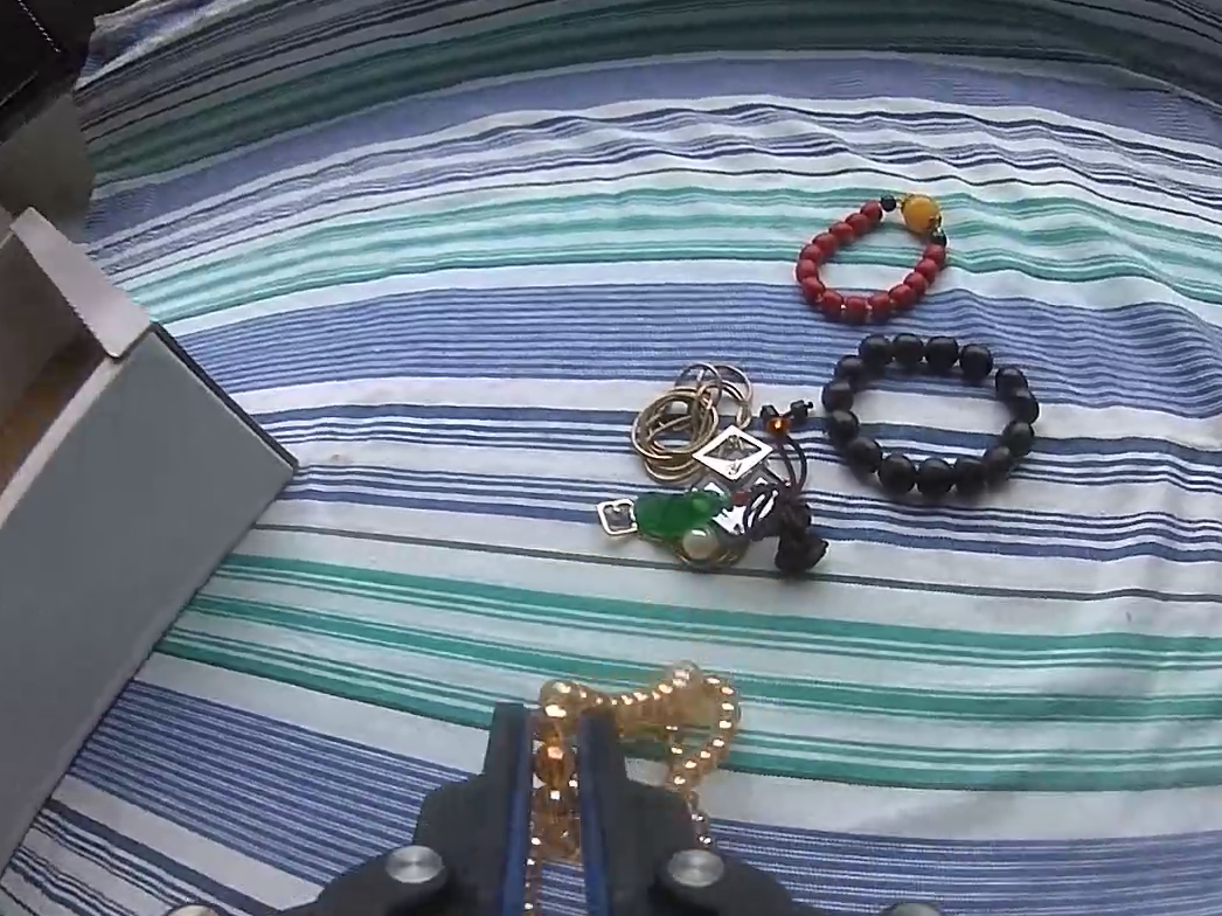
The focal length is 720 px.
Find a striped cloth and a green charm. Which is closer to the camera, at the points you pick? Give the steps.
Striped cloth: pixel (434, 265), depth: about 33.0 cm
Green charm: pixel (661, 519), depth: about 23.0 cm
Compare the depths: 23.0 < 33.0
Answer: green charm
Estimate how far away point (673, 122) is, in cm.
33.1
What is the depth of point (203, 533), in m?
0.272
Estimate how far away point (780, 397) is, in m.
0.244
